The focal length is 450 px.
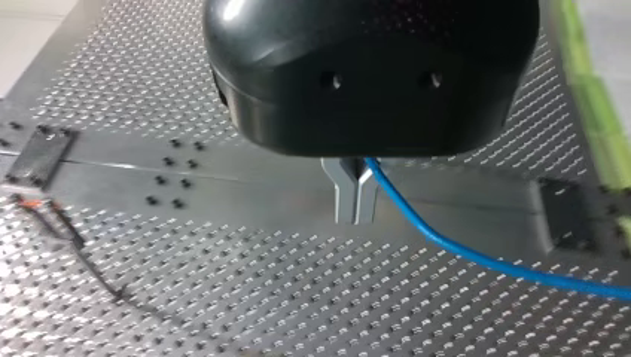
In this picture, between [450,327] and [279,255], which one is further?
[279,255]

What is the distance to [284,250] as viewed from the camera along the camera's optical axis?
0.489m

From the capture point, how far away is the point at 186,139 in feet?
1.906

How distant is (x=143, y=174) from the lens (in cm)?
54.5

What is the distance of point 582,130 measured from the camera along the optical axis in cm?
60.5

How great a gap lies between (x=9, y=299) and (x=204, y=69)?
38.5 cm

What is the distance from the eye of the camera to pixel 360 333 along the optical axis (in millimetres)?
440

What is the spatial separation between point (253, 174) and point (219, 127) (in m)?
0.095

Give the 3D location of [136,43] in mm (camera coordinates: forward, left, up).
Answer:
(694, 282, 228)

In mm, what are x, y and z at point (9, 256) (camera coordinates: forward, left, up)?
(478, 328, -68)

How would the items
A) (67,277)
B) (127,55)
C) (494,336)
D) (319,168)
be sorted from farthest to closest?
(127,55) > (319,168) > (67,277) > (494,336)

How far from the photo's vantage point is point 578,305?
1.504 feet

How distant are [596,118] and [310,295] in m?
0.466

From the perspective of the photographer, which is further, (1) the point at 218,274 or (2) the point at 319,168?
(2) the point at 319,168

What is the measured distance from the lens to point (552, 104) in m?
0.633

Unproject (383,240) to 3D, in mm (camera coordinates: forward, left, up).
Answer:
(498, -69, -53)

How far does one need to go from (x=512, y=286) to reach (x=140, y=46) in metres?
0.612

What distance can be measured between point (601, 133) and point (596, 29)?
0.254m

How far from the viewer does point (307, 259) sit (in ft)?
1.584

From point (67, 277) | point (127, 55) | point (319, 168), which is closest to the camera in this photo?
point (67, 277)

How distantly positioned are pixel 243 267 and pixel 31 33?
1.830m

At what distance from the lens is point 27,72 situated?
0.650 meters

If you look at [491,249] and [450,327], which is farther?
[491,249]
